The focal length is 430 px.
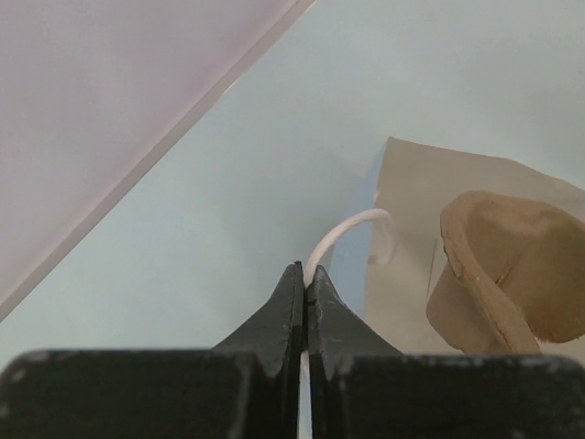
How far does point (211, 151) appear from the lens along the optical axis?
58.3 cm

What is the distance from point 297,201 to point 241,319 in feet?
0.53

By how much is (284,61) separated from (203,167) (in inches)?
7.00

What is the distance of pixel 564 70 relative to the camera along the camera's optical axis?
45.3cm

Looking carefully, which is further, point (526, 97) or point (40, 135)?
point (40, 135)

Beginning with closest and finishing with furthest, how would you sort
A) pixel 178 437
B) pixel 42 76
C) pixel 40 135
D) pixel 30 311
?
pixel 178 437
pixel 42 76
pixel 40 135
pixel 30 311

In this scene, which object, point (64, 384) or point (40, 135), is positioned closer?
point (64, 384)

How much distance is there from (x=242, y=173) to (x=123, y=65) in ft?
0.61

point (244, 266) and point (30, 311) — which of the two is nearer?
point (244, 266)

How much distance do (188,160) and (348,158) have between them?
222mm

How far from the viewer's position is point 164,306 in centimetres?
57.0

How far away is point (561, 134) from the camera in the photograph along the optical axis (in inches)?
17.49

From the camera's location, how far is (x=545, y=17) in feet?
1.53

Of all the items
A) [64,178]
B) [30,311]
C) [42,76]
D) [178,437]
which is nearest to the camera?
[178,437]

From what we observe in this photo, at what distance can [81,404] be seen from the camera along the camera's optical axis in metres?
0.03

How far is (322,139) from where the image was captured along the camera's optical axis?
533 mm

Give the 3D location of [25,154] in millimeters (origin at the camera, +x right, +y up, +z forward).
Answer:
(-309, 75, 507)

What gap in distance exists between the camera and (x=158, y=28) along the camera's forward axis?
0.49 metres

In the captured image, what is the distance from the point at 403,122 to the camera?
503 mm

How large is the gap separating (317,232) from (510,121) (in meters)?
0.25

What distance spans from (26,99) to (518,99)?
0.53m

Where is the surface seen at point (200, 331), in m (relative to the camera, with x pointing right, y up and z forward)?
(-0.115, -0.141, 0.547)

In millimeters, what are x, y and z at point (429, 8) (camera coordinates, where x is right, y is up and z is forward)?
(168, 258, 514)
